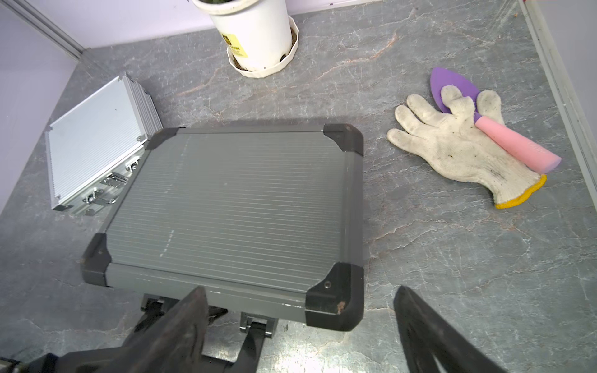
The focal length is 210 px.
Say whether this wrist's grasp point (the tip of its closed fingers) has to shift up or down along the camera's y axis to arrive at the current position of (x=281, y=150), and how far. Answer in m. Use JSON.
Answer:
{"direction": "up", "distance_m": 0.089}

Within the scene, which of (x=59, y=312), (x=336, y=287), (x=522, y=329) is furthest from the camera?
(x=59, y=312)

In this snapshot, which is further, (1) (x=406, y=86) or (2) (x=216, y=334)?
(1) (x=406, y=86)

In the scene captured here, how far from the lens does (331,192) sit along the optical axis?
0.24 meters

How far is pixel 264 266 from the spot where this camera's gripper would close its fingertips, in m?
0.13

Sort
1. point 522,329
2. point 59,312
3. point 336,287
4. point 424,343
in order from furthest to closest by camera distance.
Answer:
point 59,312, point 522,329, point 336,287, point 424,343

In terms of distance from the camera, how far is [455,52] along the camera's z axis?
1.263ft

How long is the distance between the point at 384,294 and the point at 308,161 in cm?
19.8

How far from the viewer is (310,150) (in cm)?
26.9

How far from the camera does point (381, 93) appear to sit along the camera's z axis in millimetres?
386

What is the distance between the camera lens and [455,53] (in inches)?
15.13

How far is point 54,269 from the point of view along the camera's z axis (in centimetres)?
40.2

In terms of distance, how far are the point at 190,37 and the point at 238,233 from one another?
22.40 inches

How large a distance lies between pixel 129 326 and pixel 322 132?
421 millimetres

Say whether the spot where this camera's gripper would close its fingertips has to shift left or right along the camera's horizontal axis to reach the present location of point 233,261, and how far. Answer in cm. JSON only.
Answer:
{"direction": "left", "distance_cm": 7.3}

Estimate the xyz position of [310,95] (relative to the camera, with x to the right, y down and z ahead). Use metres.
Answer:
(0.021, -0.159, 0.415)

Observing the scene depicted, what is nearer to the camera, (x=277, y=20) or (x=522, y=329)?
(x=522, y=329)

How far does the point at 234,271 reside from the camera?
222 mm

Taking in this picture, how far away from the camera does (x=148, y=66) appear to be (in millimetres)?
551

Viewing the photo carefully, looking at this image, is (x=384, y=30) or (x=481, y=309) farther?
(x=384, y=30)

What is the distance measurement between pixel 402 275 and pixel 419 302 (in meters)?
0.24

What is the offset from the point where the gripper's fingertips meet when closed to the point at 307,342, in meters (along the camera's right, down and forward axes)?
(0.009, 0.153, 0.188)

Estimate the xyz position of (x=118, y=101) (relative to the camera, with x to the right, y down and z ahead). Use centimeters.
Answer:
(-37.1, -15.1, 42.5)

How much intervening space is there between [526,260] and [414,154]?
0.18 meters

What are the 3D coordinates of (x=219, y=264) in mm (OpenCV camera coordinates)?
(-88, 84, 227)

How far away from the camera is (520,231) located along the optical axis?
10.91 inches

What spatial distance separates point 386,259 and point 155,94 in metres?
0.60
